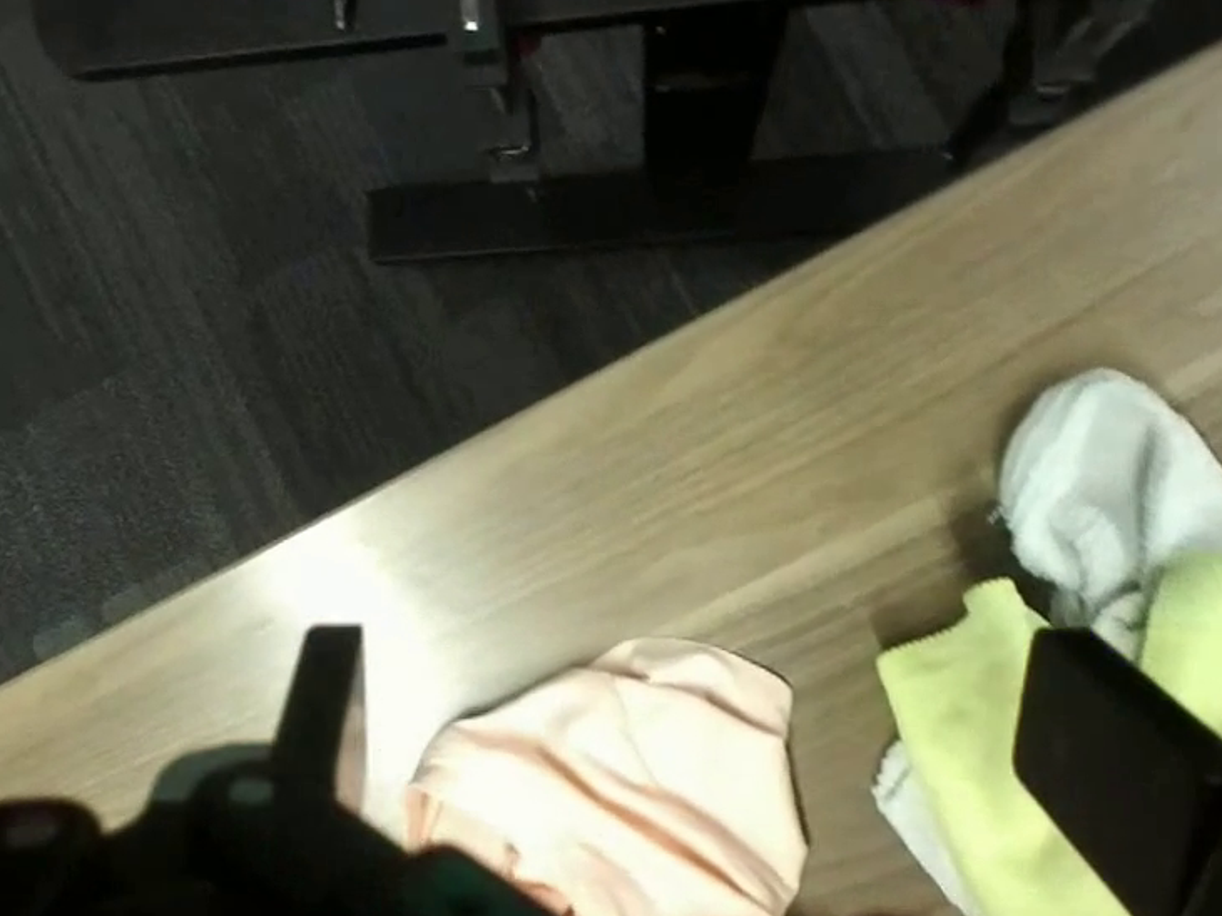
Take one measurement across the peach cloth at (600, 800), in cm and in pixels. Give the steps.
Physical span ≈ 15.6 cm
Endpoints: (406, 822), (790, 780)
Apparent span = √((790 - 406)² + (822 - 780)²) = 386 px
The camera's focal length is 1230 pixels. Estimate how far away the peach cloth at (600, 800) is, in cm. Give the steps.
Distance from the camera = focal length · physical span / apparent span = 1230 · 15.6 / 386 = 49.7 cm
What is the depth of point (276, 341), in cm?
127.1
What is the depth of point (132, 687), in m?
0.540
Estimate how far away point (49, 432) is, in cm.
130.7
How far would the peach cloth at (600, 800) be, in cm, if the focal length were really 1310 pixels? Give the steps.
Distance from the camera = focal length · physical span / apparent span = 1310 · 15.6 / 386 = 52.9 cm
